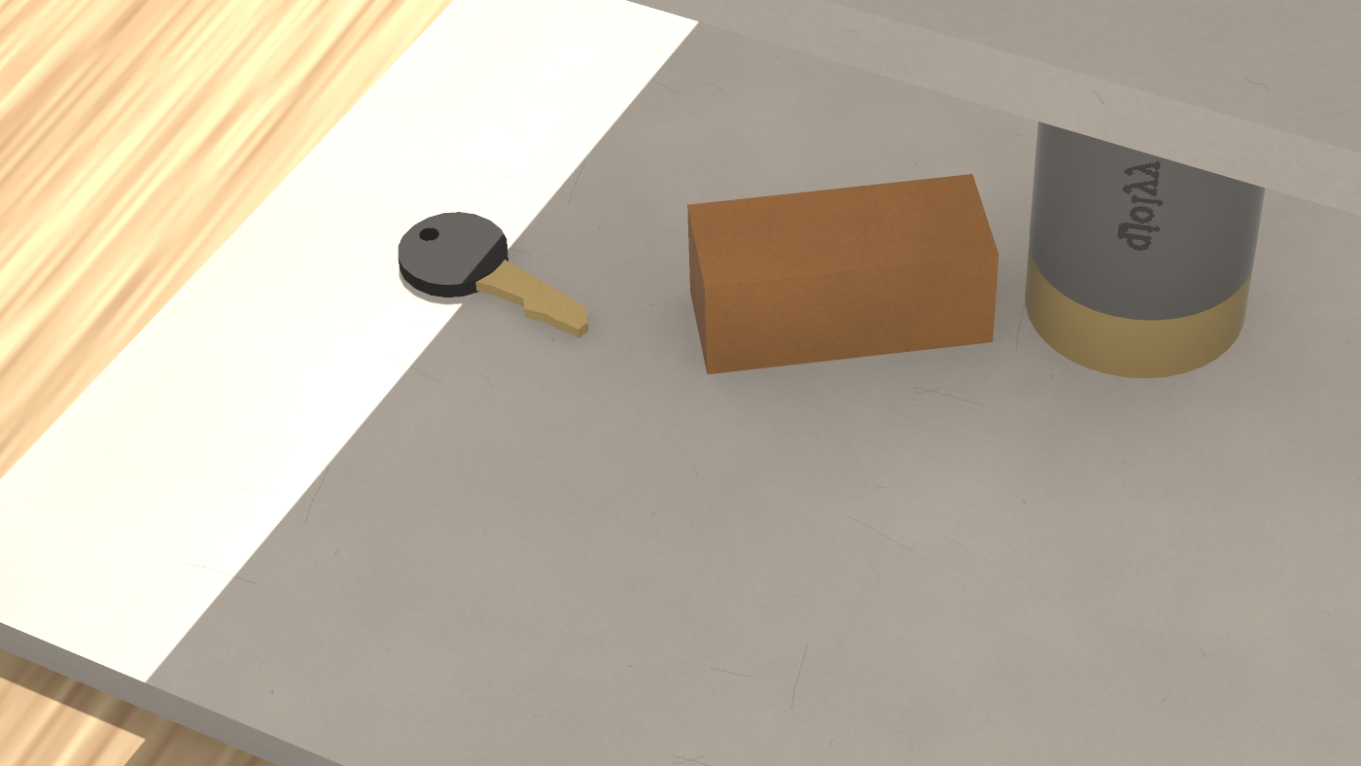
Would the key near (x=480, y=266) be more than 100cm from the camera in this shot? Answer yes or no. No
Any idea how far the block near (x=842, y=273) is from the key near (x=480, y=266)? A string stretched from the block near (x=842, y=273) to the key near (x=480, y=266) would measure 7.6cm.
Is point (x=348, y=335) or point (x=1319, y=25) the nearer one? Of point (x=348, y=335) and point (x=1319, y=25), the camera is closer to point (x=1319, y=25).
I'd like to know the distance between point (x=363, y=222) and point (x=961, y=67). A string stretched from point (x=363, y=222) to point (x=961, y=67) would measure 27.8cm.
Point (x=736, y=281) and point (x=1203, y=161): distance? The vector from point (x=736, y=281) to point (x=1203, y=161) has a length of 22.4cm.
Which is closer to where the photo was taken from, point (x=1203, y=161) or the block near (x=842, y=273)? Looking at point (x=1203, y=161) and the block near (x=842, y=273), what sits nearer the lens is point (x=1203, y=161).
